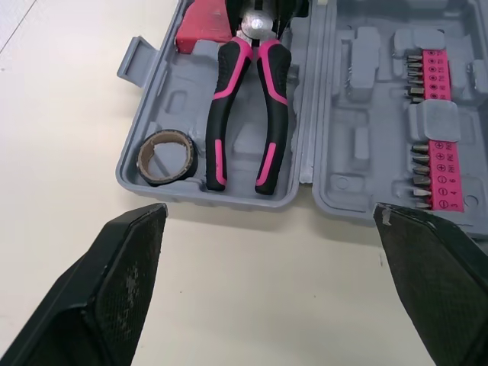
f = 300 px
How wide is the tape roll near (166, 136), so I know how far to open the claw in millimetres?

about 40 mm

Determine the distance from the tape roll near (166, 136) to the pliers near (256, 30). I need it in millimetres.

about 93 mm

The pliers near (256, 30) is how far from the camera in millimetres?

about 195 mm

